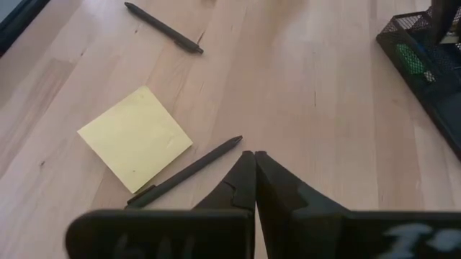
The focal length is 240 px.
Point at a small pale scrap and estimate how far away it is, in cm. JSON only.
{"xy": [137, 137], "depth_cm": 22.8}
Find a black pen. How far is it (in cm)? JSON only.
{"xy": [183, 42], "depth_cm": 31.1}
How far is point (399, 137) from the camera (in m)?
0.278
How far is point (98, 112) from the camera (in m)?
0.266
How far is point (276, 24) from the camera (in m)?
0.346
